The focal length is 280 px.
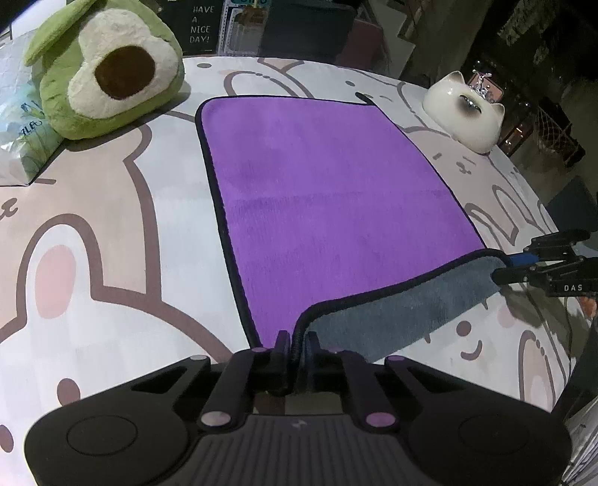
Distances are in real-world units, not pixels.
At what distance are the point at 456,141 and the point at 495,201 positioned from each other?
0.155 m

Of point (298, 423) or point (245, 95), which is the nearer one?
point (298, 423)

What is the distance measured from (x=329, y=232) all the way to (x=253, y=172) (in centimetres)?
8.9

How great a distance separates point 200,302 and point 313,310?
0.075 m

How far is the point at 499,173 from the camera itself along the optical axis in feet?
1.434

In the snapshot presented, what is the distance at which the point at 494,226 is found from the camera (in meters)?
0.328

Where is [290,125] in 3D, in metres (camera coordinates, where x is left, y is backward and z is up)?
(0.009, -0.294, 0.172)

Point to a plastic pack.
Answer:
(22, 149)

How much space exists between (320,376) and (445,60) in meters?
3.306

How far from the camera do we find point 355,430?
0.185 ft

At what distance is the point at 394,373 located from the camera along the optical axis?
0.084 m

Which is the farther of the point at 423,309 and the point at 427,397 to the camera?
the point at 423,309

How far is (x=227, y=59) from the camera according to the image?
0.372 m

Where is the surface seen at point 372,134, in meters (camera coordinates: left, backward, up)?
(-0.100, -0.334, 0.186)

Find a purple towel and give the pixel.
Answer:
(329, 194)

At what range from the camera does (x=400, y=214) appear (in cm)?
26.7

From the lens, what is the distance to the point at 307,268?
0.682 ft

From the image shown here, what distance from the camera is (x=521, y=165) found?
5.358 feet

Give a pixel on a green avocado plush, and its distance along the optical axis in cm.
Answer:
[108, 71], 17.1 cm

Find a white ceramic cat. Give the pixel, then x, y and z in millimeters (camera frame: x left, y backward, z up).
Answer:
(467,111), at (-317, -388, 303)

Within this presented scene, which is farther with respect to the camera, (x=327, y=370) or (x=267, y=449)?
(x=327, y=370)
